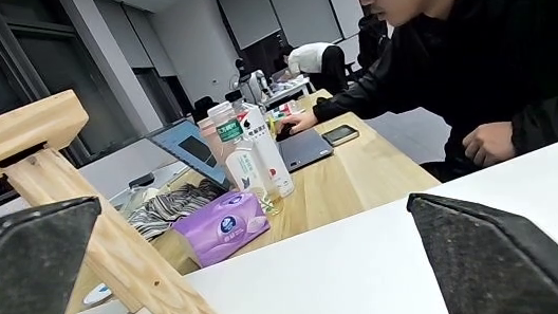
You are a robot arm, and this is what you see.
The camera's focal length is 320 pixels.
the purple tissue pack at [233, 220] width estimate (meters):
0.124
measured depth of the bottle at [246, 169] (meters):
0.536
